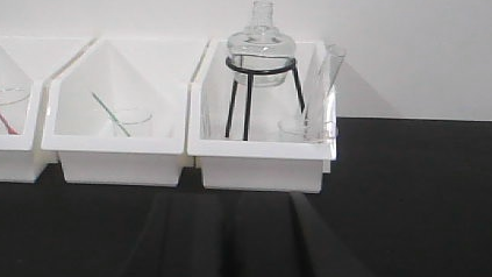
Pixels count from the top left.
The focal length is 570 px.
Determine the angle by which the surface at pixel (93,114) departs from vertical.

10 degrees

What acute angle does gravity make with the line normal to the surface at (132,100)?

77 degrees

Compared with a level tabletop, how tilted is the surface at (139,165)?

78 degrees

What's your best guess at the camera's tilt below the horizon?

26 degrees

